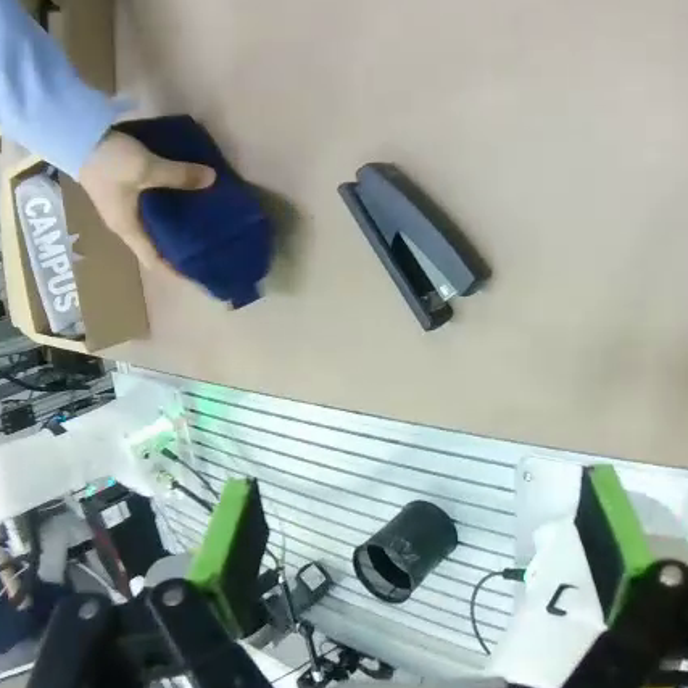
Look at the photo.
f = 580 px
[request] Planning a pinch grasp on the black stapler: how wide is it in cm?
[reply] 5 cm
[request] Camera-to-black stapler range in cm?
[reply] 37 cm
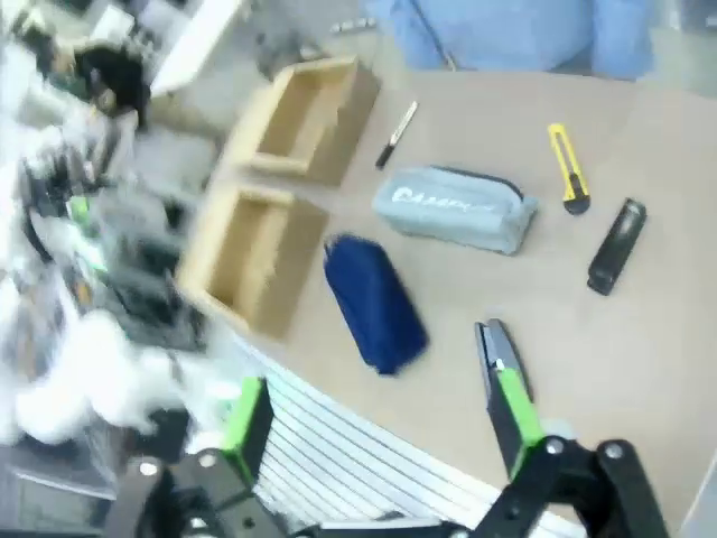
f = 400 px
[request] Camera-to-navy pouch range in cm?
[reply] 52 cm
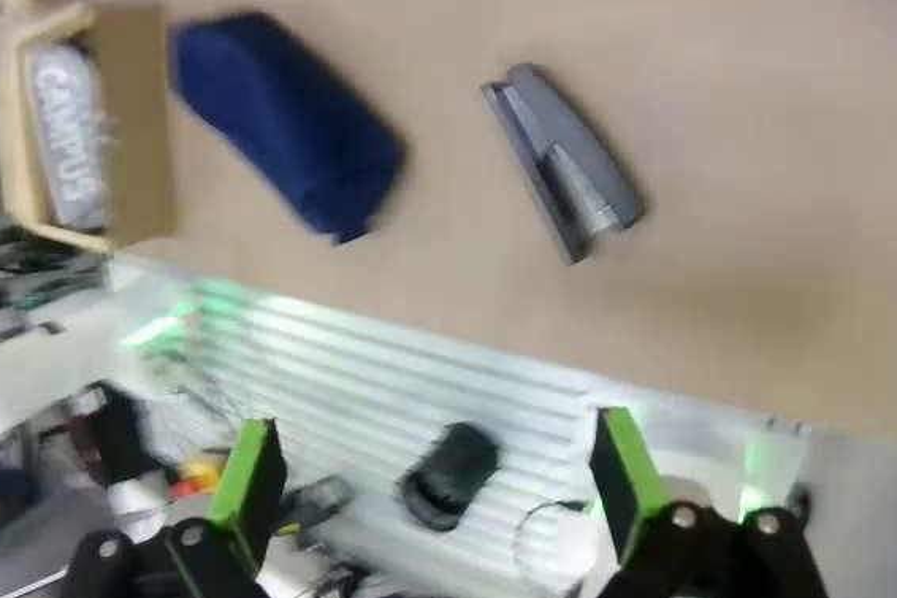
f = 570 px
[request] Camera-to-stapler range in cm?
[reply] 32 cm
